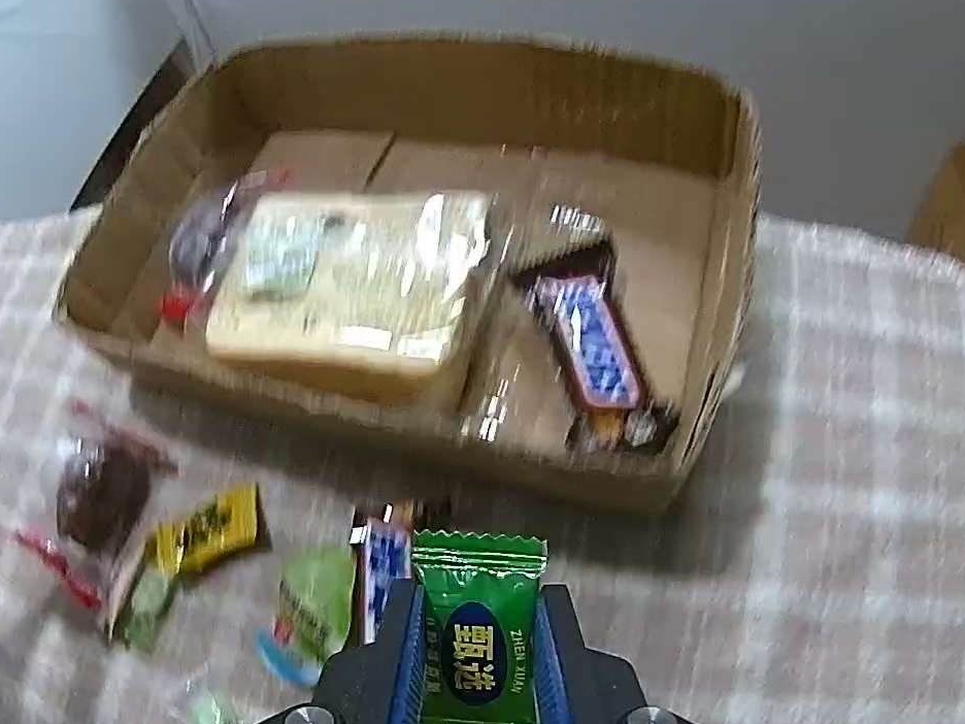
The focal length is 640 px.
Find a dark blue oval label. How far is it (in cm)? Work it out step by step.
Position in the image: (475, 647)
Edges: (440, 653), (507, 653)
Size in pixels = 507 - 440 = 67 px
Actual size ≈ 1.3 cm
Distance = focal length * actual size / size in pixels = 640 * 1.3 / 67 = 12.4 cm
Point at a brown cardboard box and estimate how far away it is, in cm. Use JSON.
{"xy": [647, 144], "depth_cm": 24.9}
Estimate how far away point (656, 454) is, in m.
0.212
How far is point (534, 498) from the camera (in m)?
0.226
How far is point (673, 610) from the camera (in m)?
0.203
